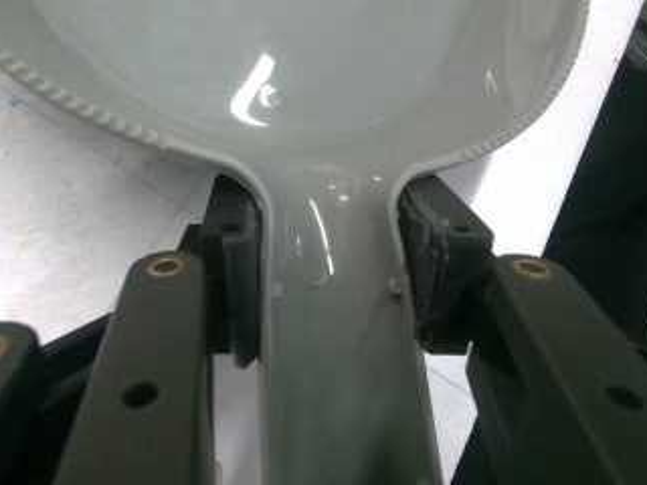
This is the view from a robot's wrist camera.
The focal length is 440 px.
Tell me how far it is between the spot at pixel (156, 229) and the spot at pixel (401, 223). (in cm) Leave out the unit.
6.4
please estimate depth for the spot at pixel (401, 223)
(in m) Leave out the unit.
0.099
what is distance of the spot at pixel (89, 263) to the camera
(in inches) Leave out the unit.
4.2
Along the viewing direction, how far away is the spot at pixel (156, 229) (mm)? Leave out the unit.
115
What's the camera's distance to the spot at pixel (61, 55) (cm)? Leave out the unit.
9.8
